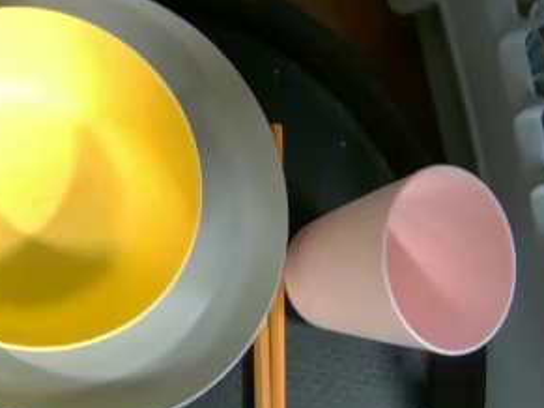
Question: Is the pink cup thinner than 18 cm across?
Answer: Yes

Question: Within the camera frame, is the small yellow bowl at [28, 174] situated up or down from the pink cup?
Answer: Up

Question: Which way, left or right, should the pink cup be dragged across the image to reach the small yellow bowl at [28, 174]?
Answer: Left

